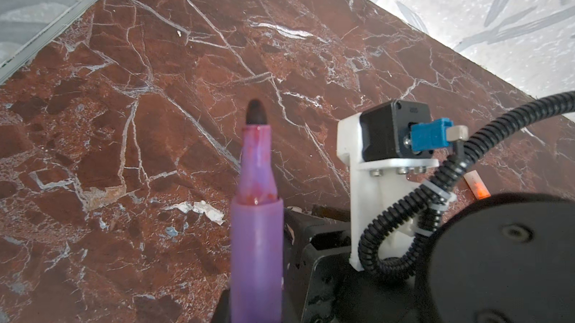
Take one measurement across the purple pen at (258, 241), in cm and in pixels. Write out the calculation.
Physical size ≈ 1.5 cm
Edge pixels: (231, 241), (283, 241)
Size in the image = 283 - 231 = 52 px
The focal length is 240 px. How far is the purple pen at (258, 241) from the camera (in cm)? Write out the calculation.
Depth = focal length × physical size / size in the image = 240 × 1.5 / 52 = 6.9 cm
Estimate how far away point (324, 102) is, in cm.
33.1
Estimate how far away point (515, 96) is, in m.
0.479
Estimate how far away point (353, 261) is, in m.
0.145
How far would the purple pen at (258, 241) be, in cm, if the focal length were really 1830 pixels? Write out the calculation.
Depth = focal length × physical size / size in the image = 1830 × 1.5 / 52 = 52.8 cm
